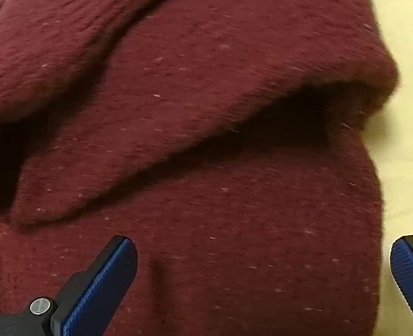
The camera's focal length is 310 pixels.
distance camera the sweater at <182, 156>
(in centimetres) about 14.4 cm
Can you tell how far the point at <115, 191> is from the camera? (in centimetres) about 15.0 cm
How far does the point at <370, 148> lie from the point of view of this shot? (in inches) about 5.1 in
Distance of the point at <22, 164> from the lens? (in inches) about 6.6 in
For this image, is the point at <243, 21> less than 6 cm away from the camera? no
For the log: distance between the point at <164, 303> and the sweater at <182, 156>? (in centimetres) about 6.8 cm
